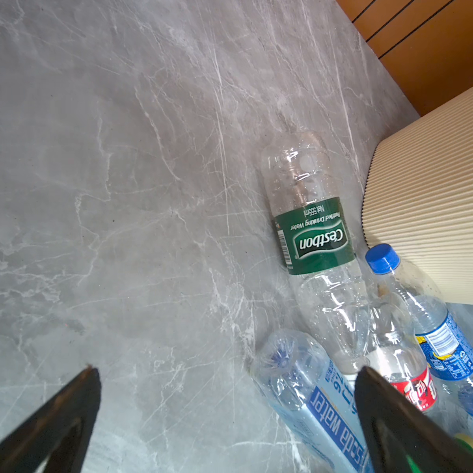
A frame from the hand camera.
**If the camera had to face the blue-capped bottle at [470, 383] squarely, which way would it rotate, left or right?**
Right

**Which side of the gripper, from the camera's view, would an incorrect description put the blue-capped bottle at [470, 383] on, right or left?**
Left

